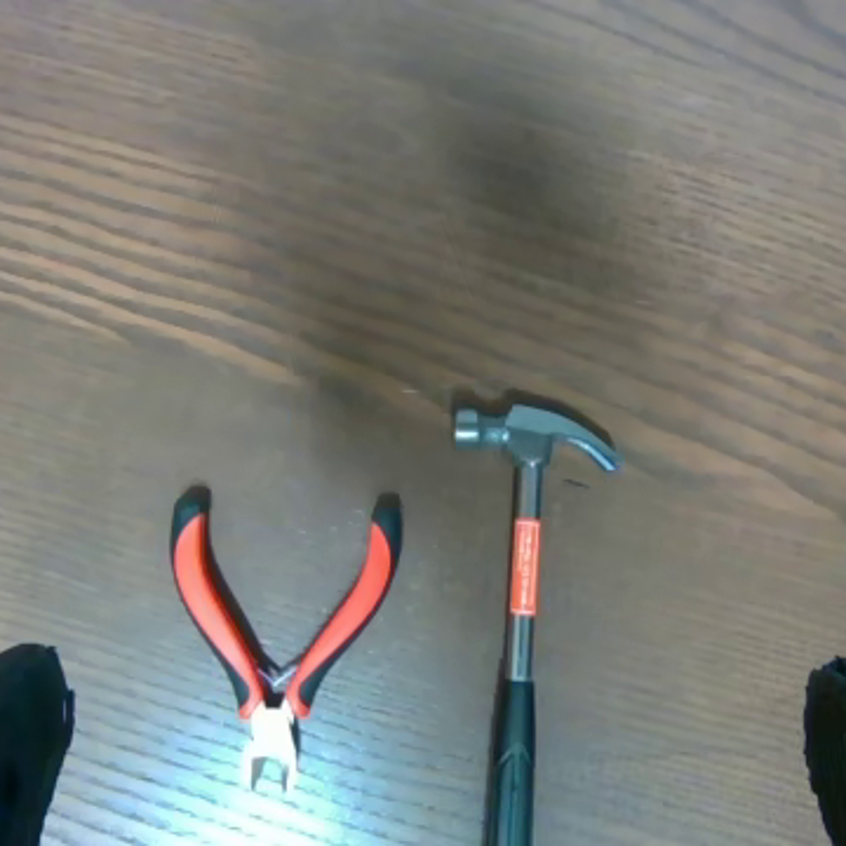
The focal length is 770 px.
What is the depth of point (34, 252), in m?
0.302
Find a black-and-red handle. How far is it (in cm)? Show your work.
Location: (356, 612)
Edges: (298, 717), (400, 510)
Apparent size = √((400 - 298)² + (717 - 510)²) = 231 px
True size ≈ 8.2 cm
Depth = focal length × true size / apparent size = 770 × 8.2 / 231 = 27.3 cm
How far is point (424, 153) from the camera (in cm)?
32.5
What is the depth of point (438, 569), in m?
0.294
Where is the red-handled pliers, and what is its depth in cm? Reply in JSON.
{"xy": [273, 689], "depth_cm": 27.6}
